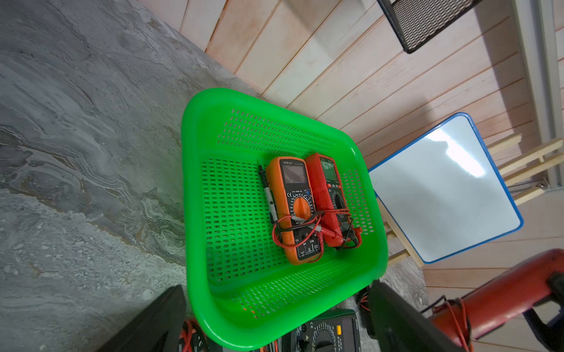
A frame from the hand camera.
What translation, sideways and vertical only, points the jaws at the green basket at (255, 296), in m? No need to be exact. Return JSON. Use signs: + is right and down.
Answer: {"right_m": -0.03, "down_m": 0.14}
Is the orange multimeter at (286, 171) left or right of the robot hand? Return JSON.
Answer: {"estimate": "right"}
Forward gap along the gripper's axis between gripper tips and the green basket, in m? No need to be exact. Return JSON.
Answer: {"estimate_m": 0.10}
Given the gripper's current pointing direction, how far ahead of the fingertips is the orange multimeter at (286, 171), in m? No need to be exact. Return JSON.
Answer: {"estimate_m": 0.24}
